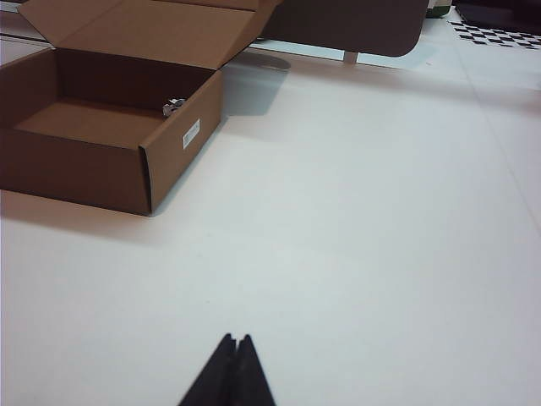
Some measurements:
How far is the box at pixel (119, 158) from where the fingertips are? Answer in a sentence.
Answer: The box at pixel (119, 158) lies roughly 22.2 cm from the fingertips.
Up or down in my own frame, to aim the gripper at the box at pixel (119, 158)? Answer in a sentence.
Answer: To aim directly at the box at pixel (119, 158), the end effector must shift, in its own frame, down.
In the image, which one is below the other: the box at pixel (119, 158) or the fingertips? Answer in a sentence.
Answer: The fingertips appear below the box at pixel (119, 158) in the image.
